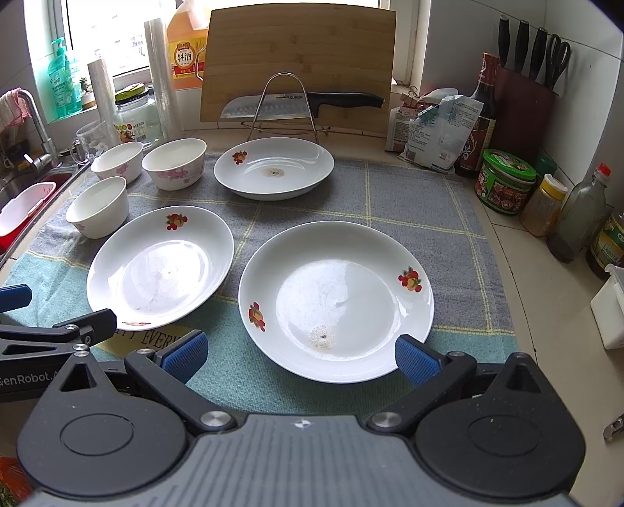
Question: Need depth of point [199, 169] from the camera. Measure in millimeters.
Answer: 412 millimeters

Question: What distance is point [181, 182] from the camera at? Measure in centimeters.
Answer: 40.2 centimeters

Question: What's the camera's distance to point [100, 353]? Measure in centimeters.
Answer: 24.1 centimeters

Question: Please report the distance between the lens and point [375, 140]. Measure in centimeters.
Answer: 54.9 centimeters

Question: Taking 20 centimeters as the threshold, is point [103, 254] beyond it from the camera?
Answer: Yes

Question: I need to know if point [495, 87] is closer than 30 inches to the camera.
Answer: Yes

